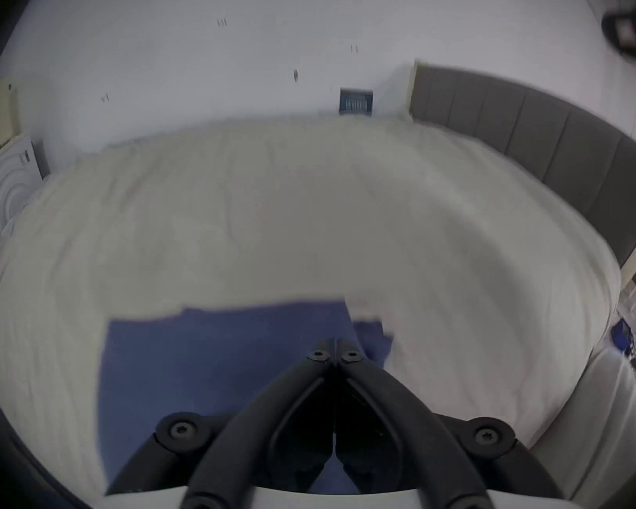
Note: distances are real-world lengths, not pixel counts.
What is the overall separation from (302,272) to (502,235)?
1.070 ft

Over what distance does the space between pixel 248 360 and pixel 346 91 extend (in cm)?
115.4

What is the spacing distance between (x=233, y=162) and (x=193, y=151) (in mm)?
170

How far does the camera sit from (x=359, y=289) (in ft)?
0.731

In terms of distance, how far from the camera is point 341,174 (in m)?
0.384

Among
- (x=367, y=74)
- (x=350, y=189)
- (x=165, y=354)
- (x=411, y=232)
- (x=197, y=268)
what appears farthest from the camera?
(x=367, y=74)

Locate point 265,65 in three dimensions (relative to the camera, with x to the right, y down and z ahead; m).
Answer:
(-0.254, -0.823, 0.732)

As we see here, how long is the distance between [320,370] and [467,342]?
17.8cm

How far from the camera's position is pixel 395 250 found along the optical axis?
260 mm

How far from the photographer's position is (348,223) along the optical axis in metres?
0.291

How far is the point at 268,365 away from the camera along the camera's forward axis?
0.514 feet

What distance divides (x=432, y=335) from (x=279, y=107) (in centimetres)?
107.7

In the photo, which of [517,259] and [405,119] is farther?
[405,119]

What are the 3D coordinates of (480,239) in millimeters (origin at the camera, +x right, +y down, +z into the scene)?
(242, -19, 276)

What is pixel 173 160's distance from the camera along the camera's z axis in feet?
1.408

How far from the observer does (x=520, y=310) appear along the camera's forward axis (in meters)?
0.193

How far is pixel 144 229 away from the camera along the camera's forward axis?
0.858 feet

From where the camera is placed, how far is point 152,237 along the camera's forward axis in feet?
0.829

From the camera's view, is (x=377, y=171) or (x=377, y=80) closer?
(x=377, y=171)

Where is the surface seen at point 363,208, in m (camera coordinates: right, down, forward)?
(0.066, -0.067, 0.316)

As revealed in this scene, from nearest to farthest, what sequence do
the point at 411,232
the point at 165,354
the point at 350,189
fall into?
the point at 165,354, the point at 411,232, the point at 350,189

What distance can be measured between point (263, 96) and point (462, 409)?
1163mm

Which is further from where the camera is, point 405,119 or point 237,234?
point 405,119
